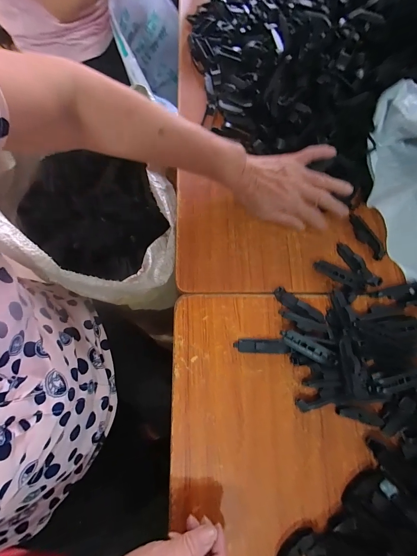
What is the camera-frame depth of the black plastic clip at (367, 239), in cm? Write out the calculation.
Edge pixels: (349, 216), (383, 257)
Actual size across the line of sight: about 7.8 cm
Size in the image = sqrt((383 - 349)^2 + (257 - 216)^2) = 53 px
Focal length: about 280 px
Distance from the camera = focal length * actual size / size in the image = 280 * 7.8 / 53 = 41.2 cm
